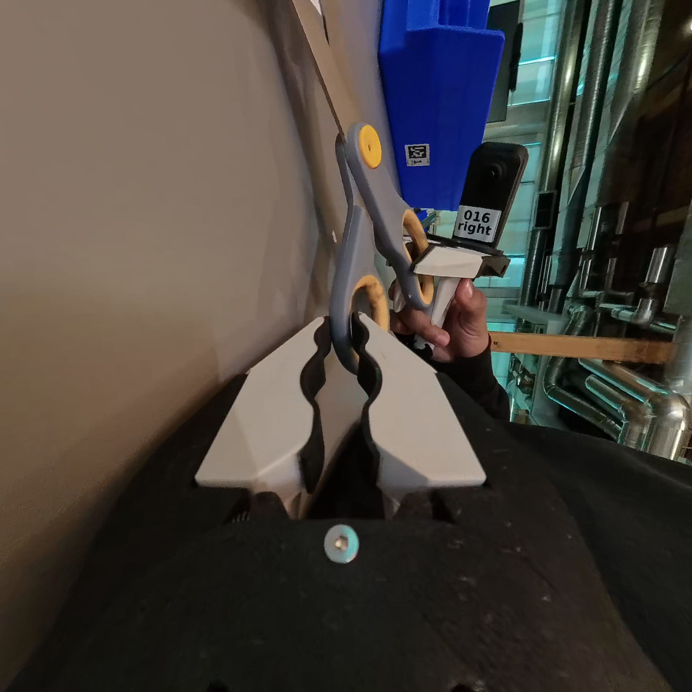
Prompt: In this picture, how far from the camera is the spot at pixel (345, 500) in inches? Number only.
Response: 8.1

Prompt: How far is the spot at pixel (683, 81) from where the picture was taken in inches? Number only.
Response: 112.6

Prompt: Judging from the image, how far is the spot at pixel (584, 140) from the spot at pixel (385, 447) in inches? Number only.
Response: 242.8

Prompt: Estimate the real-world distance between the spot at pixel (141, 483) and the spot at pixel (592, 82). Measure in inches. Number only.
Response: 254.7

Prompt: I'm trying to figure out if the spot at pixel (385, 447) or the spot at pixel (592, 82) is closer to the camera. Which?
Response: spot at pixel (385, 447)

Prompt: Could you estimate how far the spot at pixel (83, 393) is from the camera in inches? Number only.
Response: 2.4

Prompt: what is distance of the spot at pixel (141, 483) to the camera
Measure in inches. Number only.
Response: 2.5

